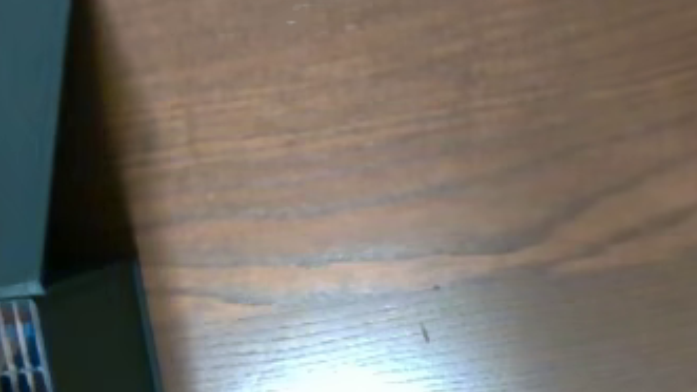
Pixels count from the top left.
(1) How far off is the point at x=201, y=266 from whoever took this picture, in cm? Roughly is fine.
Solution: 36
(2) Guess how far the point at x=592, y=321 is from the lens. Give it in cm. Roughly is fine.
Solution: 33
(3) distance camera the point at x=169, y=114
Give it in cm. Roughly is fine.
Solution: 36
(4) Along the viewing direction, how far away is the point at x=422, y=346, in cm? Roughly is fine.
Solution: 35
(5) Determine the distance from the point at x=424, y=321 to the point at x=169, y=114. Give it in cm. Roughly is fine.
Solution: 17
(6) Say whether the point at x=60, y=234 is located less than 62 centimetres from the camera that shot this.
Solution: yes
